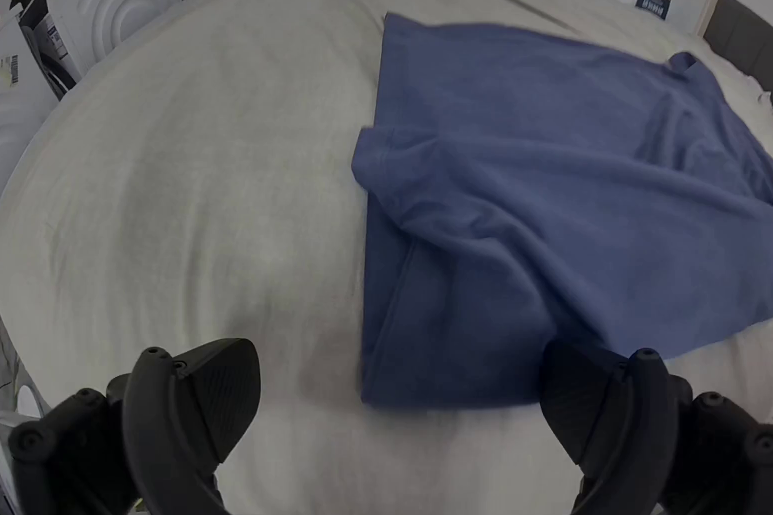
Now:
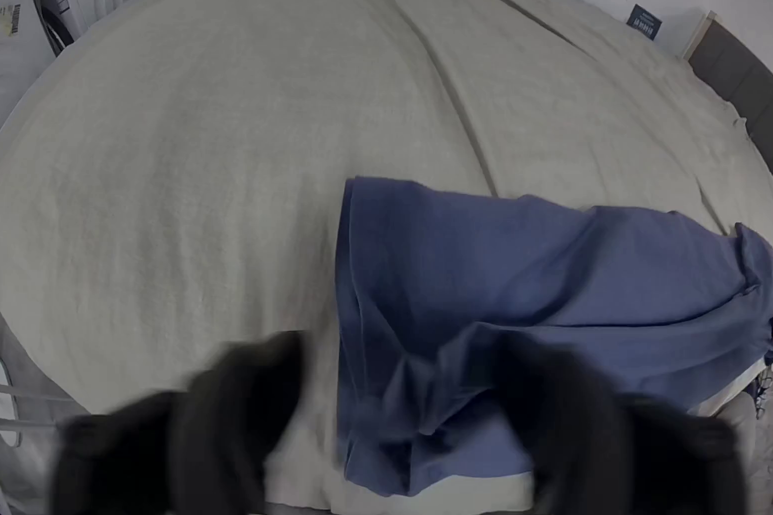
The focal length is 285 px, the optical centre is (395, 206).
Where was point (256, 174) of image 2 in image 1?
[209, 237]
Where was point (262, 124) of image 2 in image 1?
[219, 177]
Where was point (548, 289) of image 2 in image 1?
hidden
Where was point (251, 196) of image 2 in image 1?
[203, 264]
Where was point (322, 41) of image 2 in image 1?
[291, 69]
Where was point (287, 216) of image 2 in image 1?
[237, 287]
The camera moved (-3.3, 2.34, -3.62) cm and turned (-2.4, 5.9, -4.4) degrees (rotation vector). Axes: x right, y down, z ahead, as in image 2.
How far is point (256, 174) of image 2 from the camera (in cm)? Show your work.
Same point in image 1: (209, 237)
Lens distortion: too large to triangulate
Estimated depth ≈ 16.4 cm
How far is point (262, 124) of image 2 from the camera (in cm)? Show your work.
Same point in image 1: (219, 177)
Lens distortion: too large to triangulate
Estimated depth ≈ 18.4 cm
